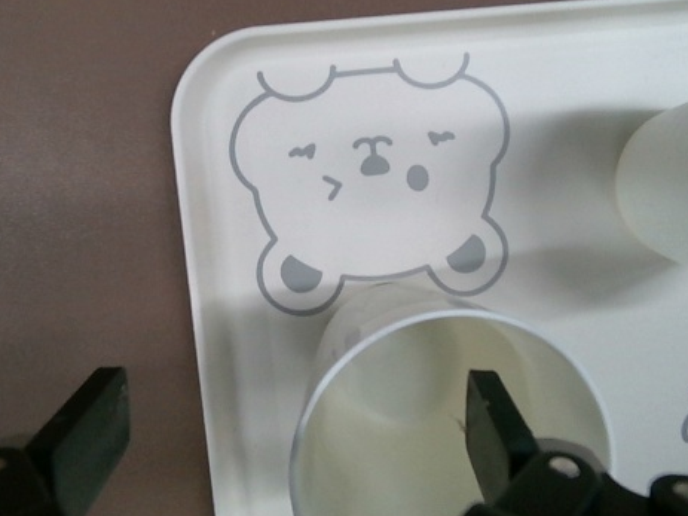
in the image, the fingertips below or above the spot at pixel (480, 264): below
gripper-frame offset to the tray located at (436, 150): right 4.9 cm / up 7.0 cm / forward 5.7 cm
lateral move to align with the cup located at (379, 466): right 2.6 cm
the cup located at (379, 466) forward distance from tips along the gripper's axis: 3.0 cm
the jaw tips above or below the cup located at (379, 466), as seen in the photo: above
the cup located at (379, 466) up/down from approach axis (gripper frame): down 3.8 cm
